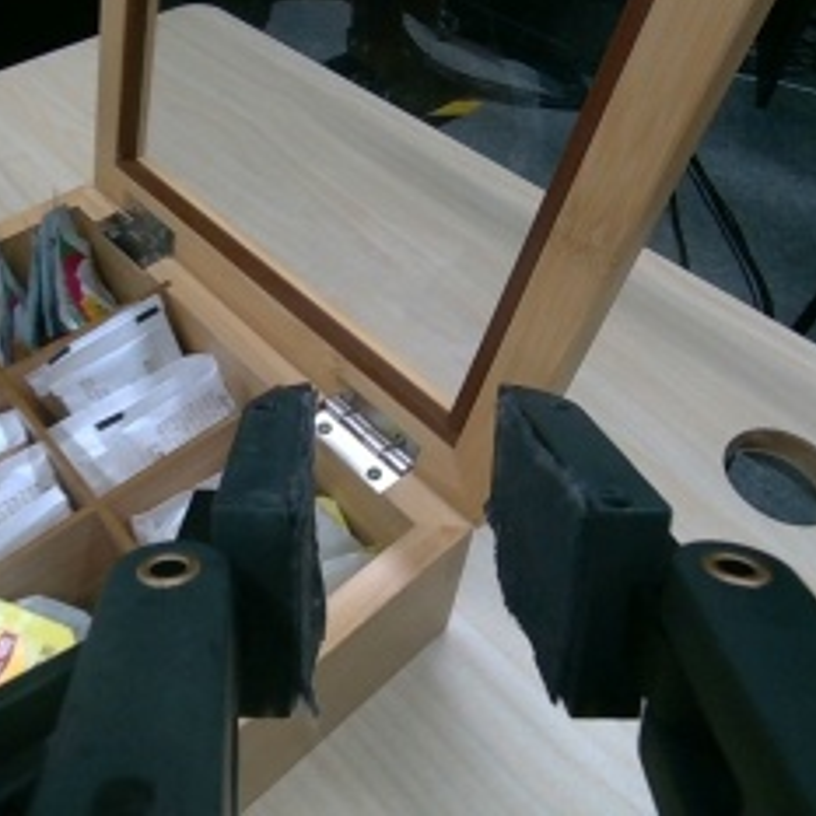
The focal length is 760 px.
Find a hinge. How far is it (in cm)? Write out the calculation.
Pixel: (358, 432)
Endpoints: (345, 458), (383, 417)
Apparent size = sqrt((383 - 345)^2 + (458 - 417)^2) = 56 px
True size ≈ 1.8 cm
Depth = focal length * true size / apparent size = 760 * 1.8 / 56 = 24.4 cm
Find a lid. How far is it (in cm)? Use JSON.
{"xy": [415, 260], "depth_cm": 22.8}
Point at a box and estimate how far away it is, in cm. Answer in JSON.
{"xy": [253, 316], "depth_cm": 27.7}
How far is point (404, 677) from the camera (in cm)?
27.2
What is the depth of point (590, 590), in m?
0.074
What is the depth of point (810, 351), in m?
0.375
